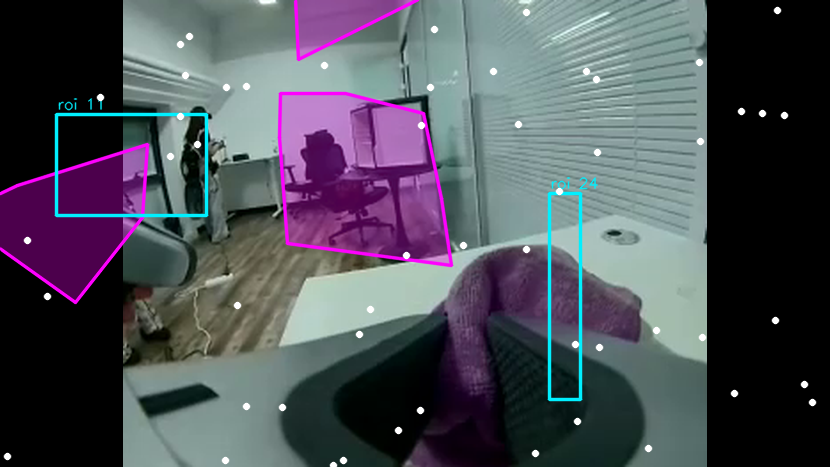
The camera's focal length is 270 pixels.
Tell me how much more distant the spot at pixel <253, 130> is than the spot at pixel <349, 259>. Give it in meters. approx. 1.52 m
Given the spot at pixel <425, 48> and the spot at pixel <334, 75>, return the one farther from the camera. the spot at pixel <334, 75>
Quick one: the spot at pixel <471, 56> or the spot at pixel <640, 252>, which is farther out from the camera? the spot at pixel <471, 56>
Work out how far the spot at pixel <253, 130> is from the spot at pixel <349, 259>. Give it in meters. approx. 3.12 m
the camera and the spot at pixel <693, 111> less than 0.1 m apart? no
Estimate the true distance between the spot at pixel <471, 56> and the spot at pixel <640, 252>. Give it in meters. approx. 1.19 m
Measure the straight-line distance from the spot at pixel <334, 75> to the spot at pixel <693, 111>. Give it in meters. approx. 4.56 m
